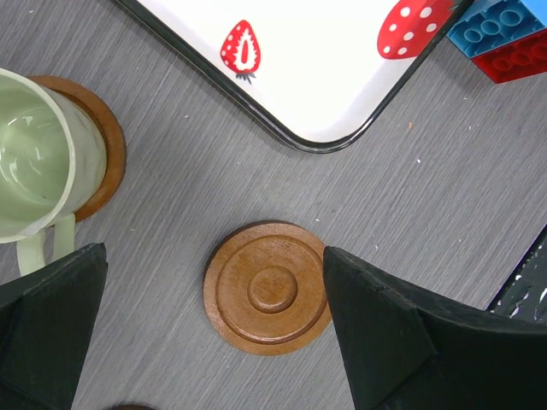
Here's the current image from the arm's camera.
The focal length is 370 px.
The light green cup at (2, 149) sits 26.2 cm from the camera.
Projected onto the approach axis, the distance from the fingertips to the brown coaster at (266, 302) comes to 4.9 cm.
To grasp the brown coaster at (266, 302), the jaws have to slide right.
